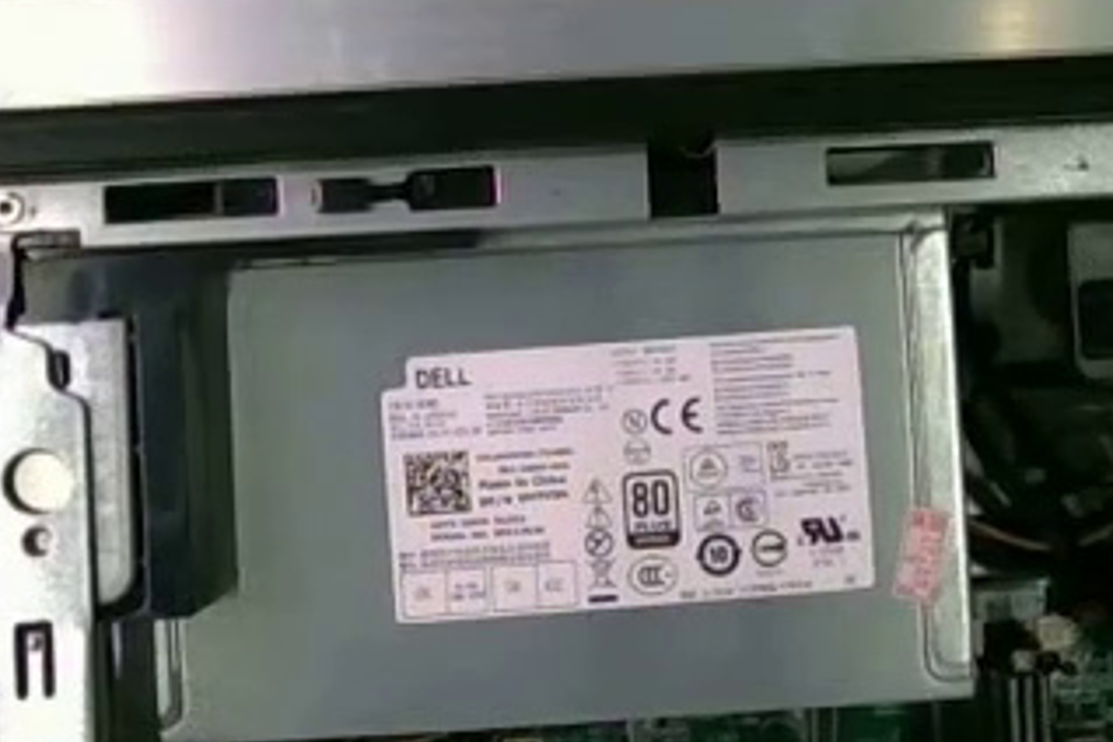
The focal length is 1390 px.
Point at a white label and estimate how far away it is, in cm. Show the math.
Location: (649, 470)
Edge pixels: (390, 491), (862, 458)
Apparent size = √((862 - 390)² + (491 - 458)²) = 473 px
True size ≈ 7.6 cm
Distance from the camera = focal length · true size / apparent size = 1390 · 7.6 / 473 = 22.3 cm
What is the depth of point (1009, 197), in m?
0.216
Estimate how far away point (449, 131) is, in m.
0.213
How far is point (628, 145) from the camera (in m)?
0.214
